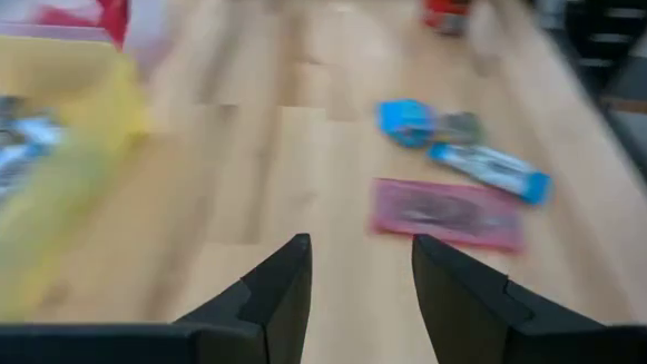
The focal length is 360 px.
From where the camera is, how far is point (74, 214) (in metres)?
0.261

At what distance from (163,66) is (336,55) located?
0.634 ft

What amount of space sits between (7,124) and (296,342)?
37.0cm

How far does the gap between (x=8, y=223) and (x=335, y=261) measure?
198mm

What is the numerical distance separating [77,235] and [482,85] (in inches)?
15.69

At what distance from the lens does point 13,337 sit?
0.117 feet

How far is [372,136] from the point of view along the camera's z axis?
13.14 inches

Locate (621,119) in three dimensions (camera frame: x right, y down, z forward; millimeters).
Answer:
(298, -62, 351)

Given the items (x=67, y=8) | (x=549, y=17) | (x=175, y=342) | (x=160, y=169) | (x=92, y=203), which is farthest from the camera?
(x=549, y=17)

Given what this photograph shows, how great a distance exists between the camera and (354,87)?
1.244 ft

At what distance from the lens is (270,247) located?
0.856 feet

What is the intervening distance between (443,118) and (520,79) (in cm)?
12.3

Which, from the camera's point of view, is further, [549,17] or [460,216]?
[549,17]

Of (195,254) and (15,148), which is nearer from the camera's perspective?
(195,254)

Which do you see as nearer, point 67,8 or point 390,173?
point 390,173

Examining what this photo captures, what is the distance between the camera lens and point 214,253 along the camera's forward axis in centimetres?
25.8

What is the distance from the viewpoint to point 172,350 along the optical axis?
0.036 metres

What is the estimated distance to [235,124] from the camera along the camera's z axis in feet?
1.121

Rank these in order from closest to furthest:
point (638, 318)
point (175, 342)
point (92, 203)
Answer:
point (175, 342) → point (638, 318) → point (92, 203)

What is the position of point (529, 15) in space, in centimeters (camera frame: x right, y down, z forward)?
(28.1, -22.8, 48.5)

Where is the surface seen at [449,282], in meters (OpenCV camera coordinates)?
(0.028, 0.022, 0.079)

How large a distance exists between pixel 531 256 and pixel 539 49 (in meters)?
0.298

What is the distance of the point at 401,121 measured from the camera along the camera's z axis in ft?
1.087
